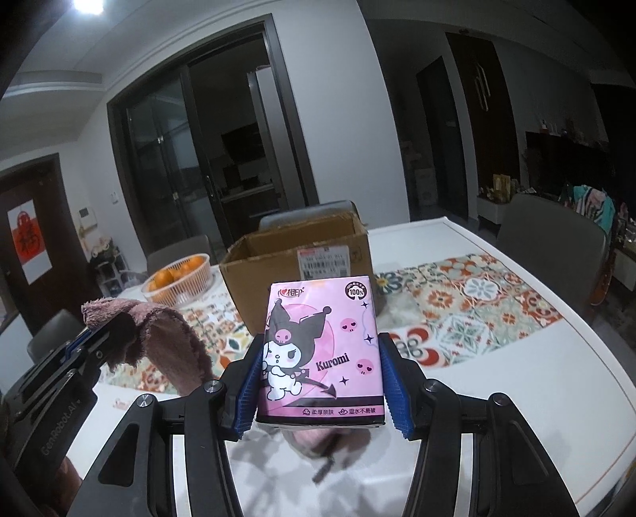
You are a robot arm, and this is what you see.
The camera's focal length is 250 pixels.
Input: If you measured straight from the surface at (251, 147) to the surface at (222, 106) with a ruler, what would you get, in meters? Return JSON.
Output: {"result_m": 0.85}
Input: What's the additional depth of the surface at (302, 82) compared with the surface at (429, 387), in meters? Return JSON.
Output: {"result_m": 1.11}
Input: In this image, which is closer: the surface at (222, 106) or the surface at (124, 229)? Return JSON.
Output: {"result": "surface at (124, 229)"}
